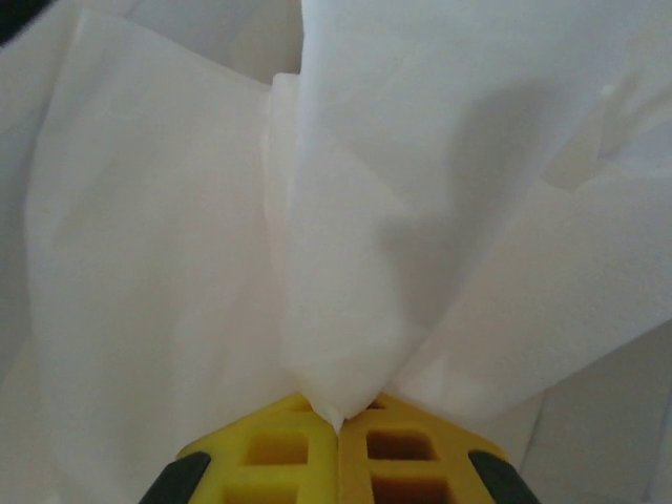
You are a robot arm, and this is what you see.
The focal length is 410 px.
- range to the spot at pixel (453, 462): 6.1 cm
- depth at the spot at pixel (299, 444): 7.1 cm
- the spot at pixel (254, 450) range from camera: 7.0 cm
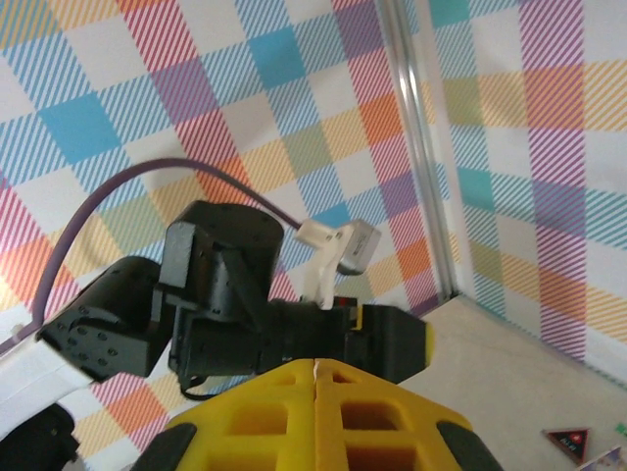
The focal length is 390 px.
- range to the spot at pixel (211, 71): 65.2 cm
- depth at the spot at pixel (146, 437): 79.4 cm
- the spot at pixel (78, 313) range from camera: 25.1 cm
